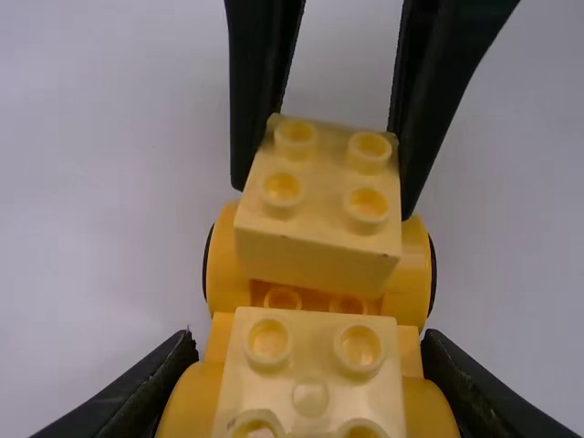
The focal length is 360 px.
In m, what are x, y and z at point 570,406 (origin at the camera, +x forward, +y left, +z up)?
(0.097, -0.075, -0.051)

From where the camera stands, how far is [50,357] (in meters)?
0.10

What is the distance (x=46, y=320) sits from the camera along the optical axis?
109mm

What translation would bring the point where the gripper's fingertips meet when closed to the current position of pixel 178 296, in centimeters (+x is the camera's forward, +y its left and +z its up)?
(2.0, 4.0, 1.1)

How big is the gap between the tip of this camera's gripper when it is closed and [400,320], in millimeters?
28

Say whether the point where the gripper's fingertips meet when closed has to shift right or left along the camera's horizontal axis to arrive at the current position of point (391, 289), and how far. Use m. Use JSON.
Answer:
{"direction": "right", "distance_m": 0.021}

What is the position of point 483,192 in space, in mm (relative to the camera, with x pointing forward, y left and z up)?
(144, -75, 12)

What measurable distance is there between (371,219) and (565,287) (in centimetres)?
9.6

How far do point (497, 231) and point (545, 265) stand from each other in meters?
0.02

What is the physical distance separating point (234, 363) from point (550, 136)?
0.18 m

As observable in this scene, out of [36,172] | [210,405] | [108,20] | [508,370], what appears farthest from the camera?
[108,20]

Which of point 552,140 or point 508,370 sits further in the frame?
point 552,140

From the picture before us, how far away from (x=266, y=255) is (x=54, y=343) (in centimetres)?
8.0

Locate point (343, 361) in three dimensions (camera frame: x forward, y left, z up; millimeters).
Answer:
(61, -7, -24)

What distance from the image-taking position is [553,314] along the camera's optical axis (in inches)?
4.45

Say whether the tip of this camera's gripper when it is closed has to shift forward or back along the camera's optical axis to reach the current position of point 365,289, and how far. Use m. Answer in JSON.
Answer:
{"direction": "back", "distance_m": 0.020}

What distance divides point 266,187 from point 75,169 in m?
0.12

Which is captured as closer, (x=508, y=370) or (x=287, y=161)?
(x=287, y=161)

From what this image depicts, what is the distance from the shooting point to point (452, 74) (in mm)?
66

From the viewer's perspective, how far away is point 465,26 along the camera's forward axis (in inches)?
2.50

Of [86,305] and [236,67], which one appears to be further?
[86,305]

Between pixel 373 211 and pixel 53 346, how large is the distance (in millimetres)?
101

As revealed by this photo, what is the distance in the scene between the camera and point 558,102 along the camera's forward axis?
0.18 m

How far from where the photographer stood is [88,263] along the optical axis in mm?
121

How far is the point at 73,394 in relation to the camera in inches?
3.79

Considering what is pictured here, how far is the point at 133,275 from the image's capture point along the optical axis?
0.12 meters

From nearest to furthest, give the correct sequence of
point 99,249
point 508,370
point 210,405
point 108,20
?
point 210,405
point 508,370
point 99,249
point 108,20
